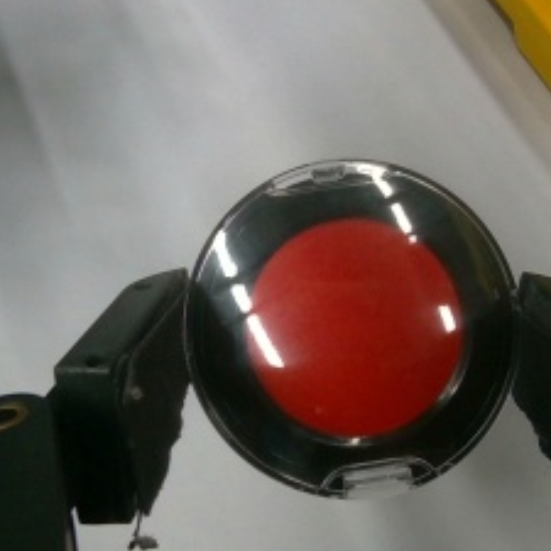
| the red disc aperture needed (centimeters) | 3 |
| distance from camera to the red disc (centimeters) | 8 |
